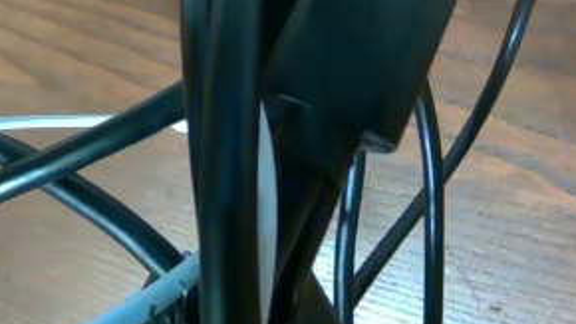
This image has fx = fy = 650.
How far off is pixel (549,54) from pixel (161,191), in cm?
About 18.6 cm.
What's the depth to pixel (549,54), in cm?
About 26.4 cm.
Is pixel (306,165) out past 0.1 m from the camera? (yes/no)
No.
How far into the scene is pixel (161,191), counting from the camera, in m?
About 0.323 m.
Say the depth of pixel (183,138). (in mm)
About 318 mm.
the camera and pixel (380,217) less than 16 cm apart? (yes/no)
No.
